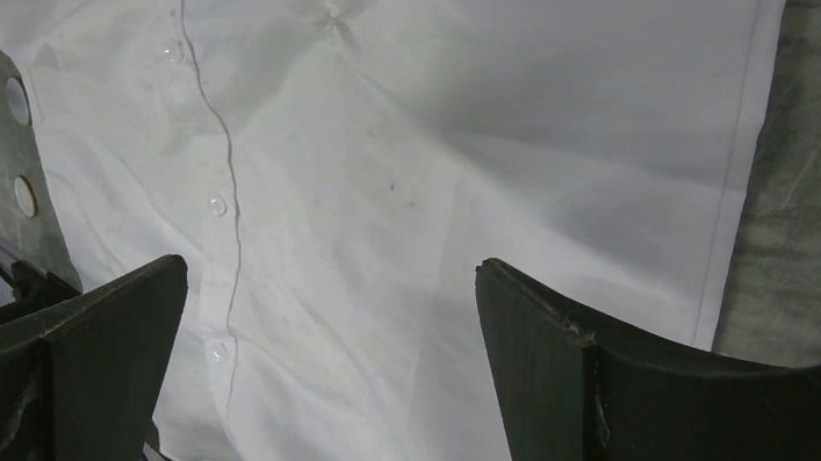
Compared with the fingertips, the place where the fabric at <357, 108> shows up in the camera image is higher.
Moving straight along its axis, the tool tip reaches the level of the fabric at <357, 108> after 7 cm.
